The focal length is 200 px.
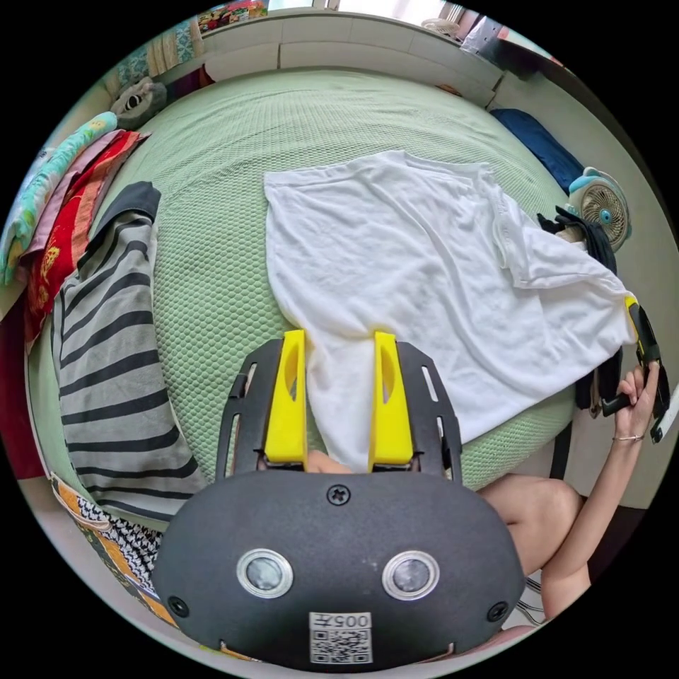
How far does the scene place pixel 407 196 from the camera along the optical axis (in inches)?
9.02

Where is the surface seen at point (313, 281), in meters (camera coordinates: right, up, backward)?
(-0.029, 0.064, -0.201)

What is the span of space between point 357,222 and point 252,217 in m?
0.13

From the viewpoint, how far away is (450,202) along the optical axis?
23.9 cm

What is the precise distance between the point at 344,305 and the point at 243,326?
0.348ft

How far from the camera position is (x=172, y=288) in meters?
0.18

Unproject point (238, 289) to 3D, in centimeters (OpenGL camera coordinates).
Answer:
(-11.1, 5.8, -19.2)

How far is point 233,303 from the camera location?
0.621ft

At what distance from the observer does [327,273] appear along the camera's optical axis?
0.675 feet

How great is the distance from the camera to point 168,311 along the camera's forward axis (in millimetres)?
177

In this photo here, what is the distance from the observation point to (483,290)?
0.23 meters

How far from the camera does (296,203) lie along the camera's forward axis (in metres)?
0.21

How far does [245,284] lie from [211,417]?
0.15 metres

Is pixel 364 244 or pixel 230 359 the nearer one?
pixel 230 359

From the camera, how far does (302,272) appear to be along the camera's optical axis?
20.0 cm

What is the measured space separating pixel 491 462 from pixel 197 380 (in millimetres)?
398

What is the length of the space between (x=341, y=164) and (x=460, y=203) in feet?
0.66

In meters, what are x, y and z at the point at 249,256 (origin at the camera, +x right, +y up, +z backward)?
(-0.104, 0.098, -0.197)

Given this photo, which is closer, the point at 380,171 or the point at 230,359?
the point at 230,359

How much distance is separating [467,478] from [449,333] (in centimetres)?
20.3
